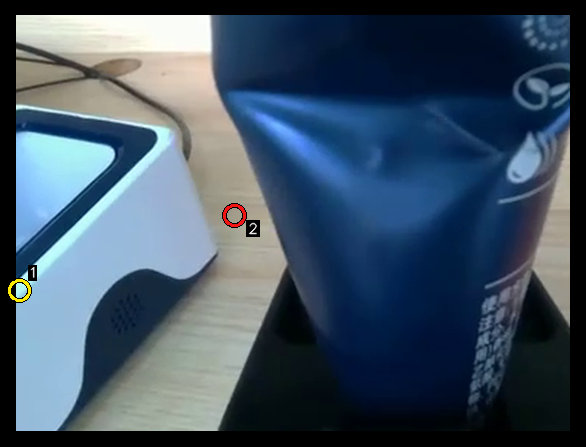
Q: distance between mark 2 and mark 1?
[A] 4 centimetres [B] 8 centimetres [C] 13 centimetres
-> [C]
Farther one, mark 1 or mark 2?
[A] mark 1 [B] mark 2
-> [B]
